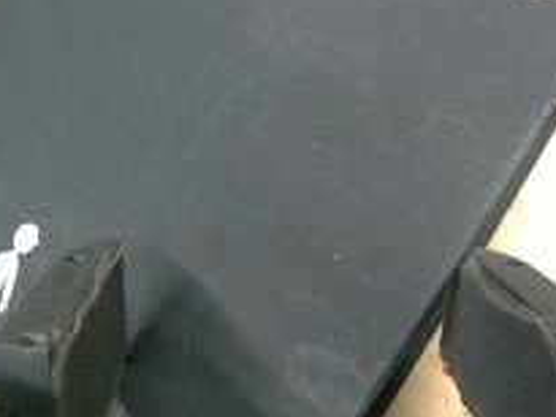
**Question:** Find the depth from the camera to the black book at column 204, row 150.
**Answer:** 10.5cm

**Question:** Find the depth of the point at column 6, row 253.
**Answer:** 10.0cm

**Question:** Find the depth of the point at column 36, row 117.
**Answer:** 11.6cm

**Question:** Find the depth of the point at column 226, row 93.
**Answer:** 11.1cm

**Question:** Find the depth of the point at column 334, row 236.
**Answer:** 9.6cm

